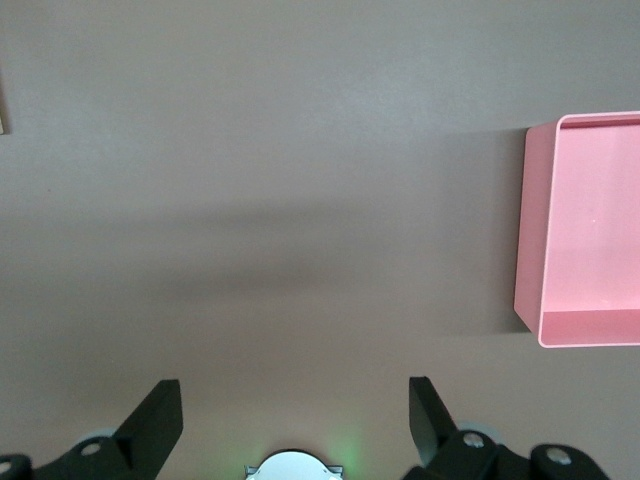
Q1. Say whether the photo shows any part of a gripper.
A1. Yes, it does.

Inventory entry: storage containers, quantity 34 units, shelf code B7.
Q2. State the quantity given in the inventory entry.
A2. 34 units

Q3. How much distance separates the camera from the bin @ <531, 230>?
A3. 56.6 centimeters

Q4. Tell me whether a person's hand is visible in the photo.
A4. No, there isn't one.

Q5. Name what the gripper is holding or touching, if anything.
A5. Nothing.

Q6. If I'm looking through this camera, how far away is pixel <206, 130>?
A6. 59.4 centimeters

